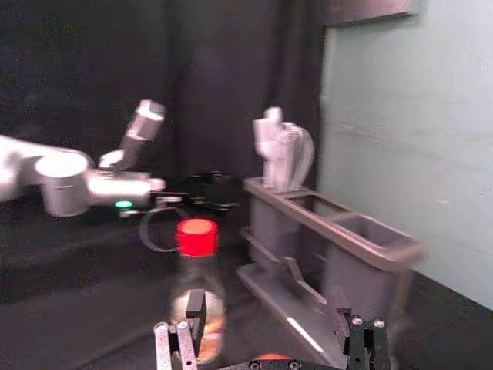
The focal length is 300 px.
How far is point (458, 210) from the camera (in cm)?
72.8
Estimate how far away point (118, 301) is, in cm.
41.5
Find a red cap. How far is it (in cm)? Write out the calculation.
Location: (197, 233)
Opposite edges: (176, 237), (216, 237)
Span in pixels = 216 - 176 = 40 px
Real span ≈ 3.4 cm
Depth = focal length · real span / span in pixels = 300 · 3.4 / 40 = 25.5 cm
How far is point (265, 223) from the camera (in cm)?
41.5
